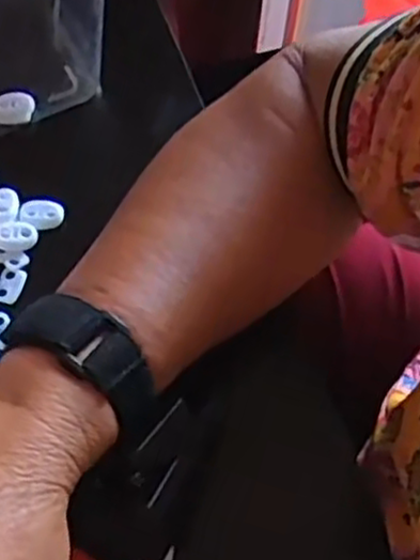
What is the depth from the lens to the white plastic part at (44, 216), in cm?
40.3
